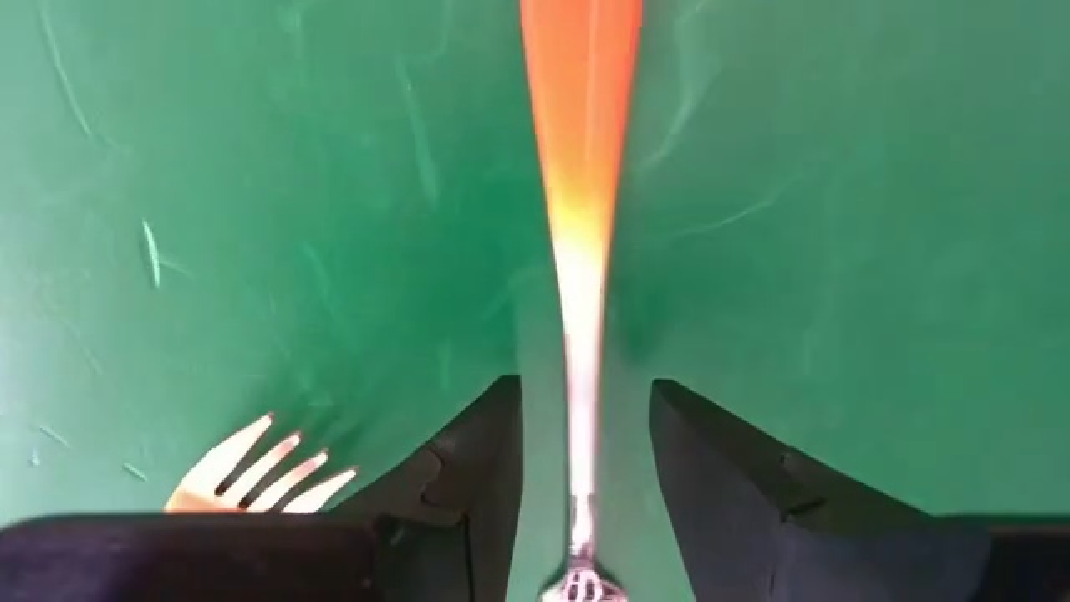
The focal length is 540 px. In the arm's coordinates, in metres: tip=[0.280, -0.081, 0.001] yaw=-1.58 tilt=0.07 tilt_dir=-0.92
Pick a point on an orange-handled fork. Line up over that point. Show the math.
Orange-handled fork: pixel (575, 286)
Where the gripper would land: (585, 386)
Error right in the image ≈ -0.003 m
Error up in the image ≈ 0.023 m
Image right, in the arm's axes = (cos(yaw), sin(yaw)) = (cos(-1.58), sin(-1.58)) = (-0.009, -1.000)
Image up, in the arm's axes = (-sin(yaw), cos(yaw)) = (1.000, -0.009)
Move = error right * image right + error up * image up = -0.003 * (-0.009, -1.000) + 0.023 * (1.000, -0.009) = (0.023, 0.003) m
Goal = tip + move = (0.280, -0.081) + (0.023, 0.003) = (0.303, -0.078) m
Distance to move = sqrt(0.023^2 + 0.003^2) = 0.023 m
Lined up before moving (within 0.02 m)? 0.023 >= 0.02, so no
